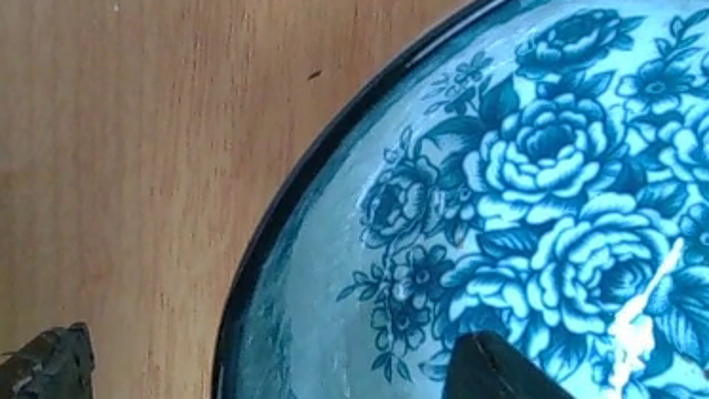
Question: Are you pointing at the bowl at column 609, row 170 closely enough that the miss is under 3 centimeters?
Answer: Nope.

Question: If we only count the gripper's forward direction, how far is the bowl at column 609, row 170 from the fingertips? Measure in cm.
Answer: 4 centimeters.

